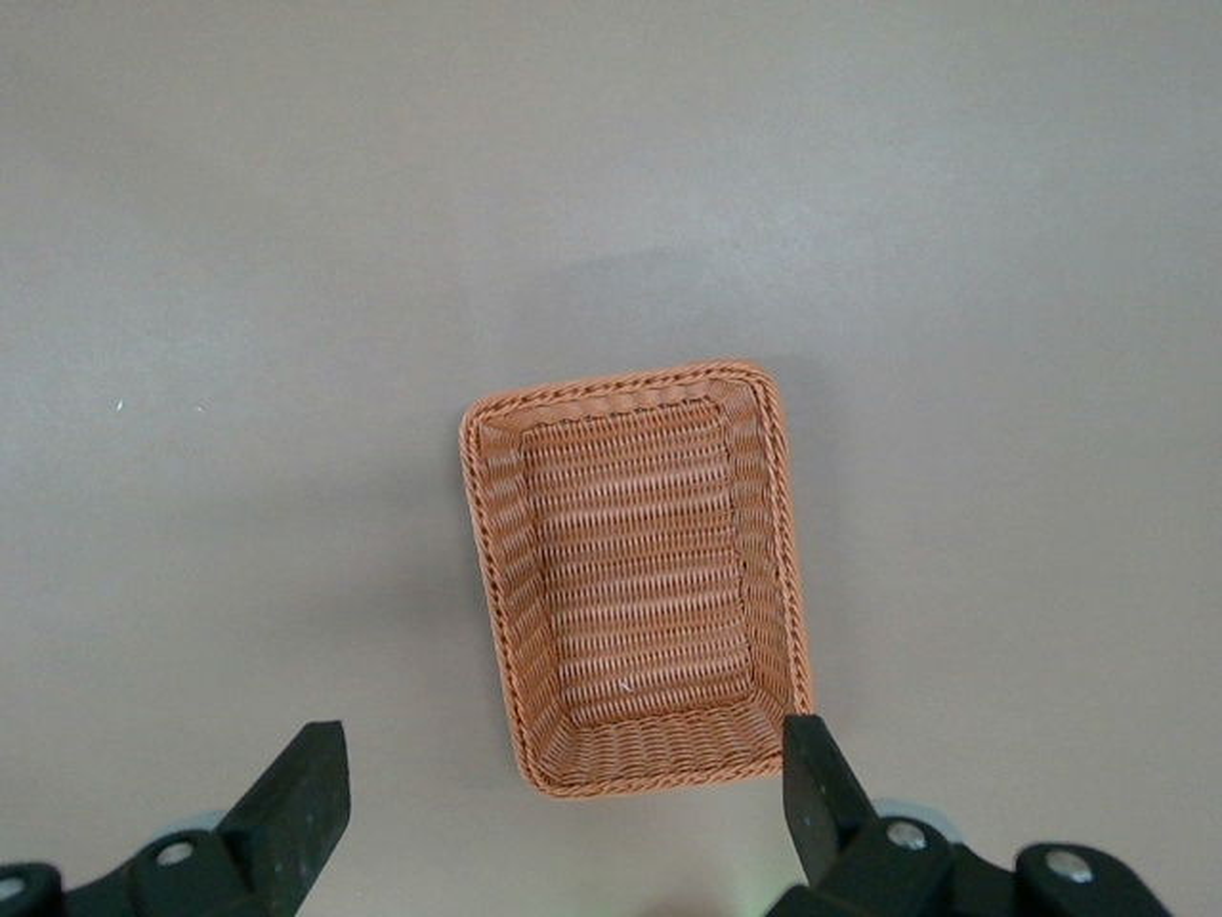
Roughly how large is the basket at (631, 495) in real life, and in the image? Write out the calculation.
Actual span ~ 33.6 cm
Edges: (612, 377), (673, 786)
Span in pixels = sqrt((673 - 612)**2 + (786 - 377)**2) = 414 px
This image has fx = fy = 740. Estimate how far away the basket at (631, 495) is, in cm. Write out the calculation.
Depth = focal length * actual span / span in pixels = 740 * 33.6 / 414 = 60.1 cm
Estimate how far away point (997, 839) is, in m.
0.670
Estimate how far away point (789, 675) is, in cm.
59.9
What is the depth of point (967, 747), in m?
0.656
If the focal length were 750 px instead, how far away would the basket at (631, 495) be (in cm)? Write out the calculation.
Depth = focal length * actual span / span in pixels = 750 * 33.6 / 414 = 60.9 cm
